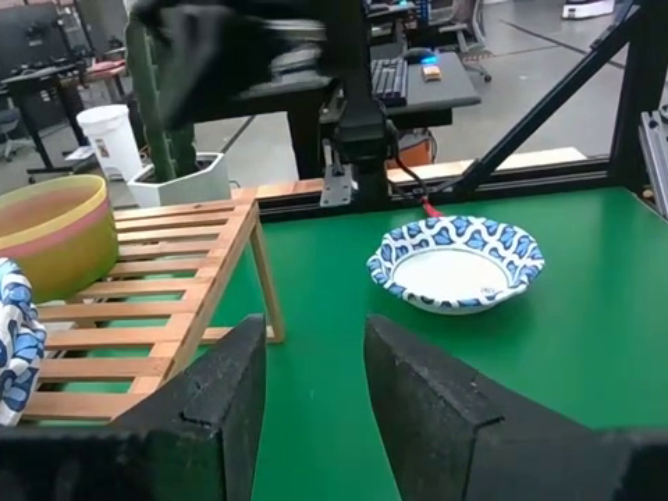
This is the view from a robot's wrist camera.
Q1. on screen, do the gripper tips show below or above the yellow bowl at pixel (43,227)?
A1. below

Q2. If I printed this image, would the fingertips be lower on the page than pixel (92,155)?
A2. yes

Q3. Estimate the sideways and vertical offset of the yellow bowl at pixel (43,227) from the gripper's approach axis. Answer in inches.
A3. left 6.6 inches, down 1.2 inches

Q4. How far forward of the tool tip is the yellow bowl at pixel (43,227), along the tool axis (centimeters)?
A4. 19.3 centimeters

